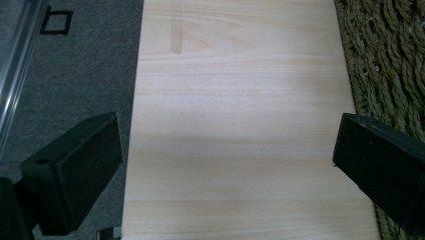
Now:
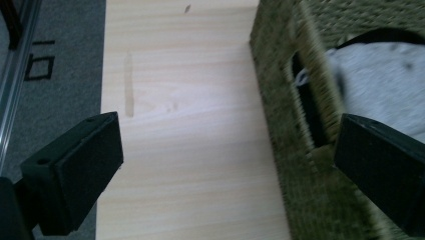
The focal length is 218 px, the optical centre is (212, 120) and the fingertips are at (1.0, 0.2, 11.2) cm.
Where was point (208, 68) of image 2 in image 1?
[280, 7]
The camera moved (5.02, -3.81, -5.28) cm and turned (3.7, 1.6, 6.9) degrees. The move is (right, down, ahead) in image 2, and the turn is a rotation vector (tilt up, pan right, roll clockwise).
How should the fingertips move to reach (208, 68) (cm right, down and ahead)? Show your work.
In image 1: (280, 7)
Lens distortion: small
With the camera's turn undone = (280, 7) rotated by (-3.7, -1.6, -6.9) degrees = (259, 18)
Parallax in x = 259 - 208 = 51 px
Pixels from centre = 259 - 212 = 47 px
Depth = (focal length * move right - pixels from centre * move ahead) / parallax = (218 * 5.02 - 47 * (-5.28)) / 51 = (1094.36 - (-248.16)) / 51 = 1342.52 / 51 = 26.3 cm
Right of the camera = (x - centre x) * depth / focal length = (208 - 212) * 26.3 / 218 = -0.5 cm
Down from the camera = (y - centre y) * depth / focal length = (68 - 120) * 26.3 / 218 = -6.3 cm
From the fingertips = (right, down, depth) - fingertips = (-0.5, -6.3, 26.3) - (1.0, 0.2, 11.2) = (-1.5, -6.5, 15.1) cm
Would closing now pinch that exact spot? no
